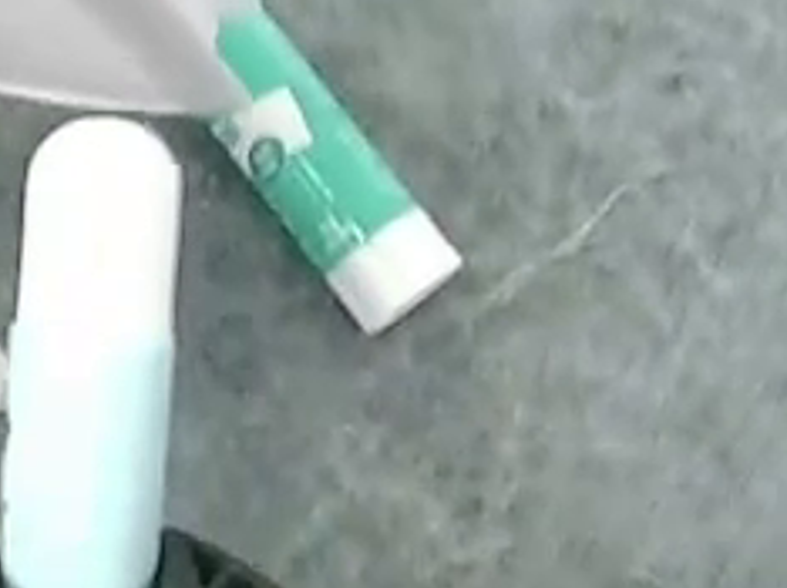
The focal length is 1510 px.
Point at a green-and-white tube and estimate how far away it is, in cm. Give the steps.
Location: (321, 176)
Edge pixels: (267, 205), (359, 132)
Size in the image = √((359 - 267)² + (205 - 132)²) = 117 px
Actual size ≈ 2.0 cm
Depth = focal length · actual size / size in the image = 1510 · 2.0 / 117 = 25.8 cm
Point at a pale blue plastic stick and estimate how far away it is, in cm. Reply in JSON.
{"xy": [85, 310], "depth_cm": 12.5}
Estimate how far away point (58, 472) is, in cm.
12.6
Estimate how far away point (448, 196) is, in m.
0.270
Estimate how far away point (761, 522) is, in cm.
25.9
